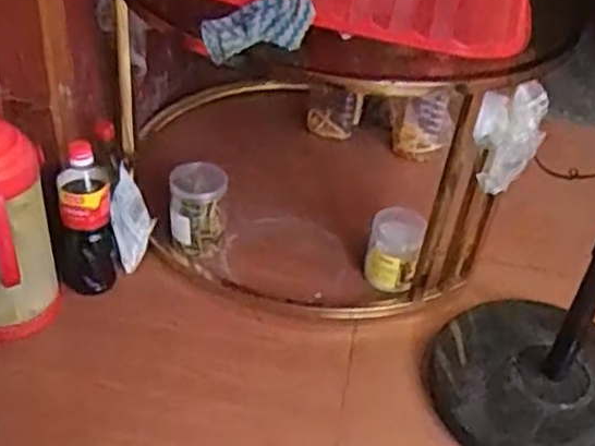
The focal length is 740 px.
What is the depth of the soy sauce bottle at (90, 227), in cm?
115.0
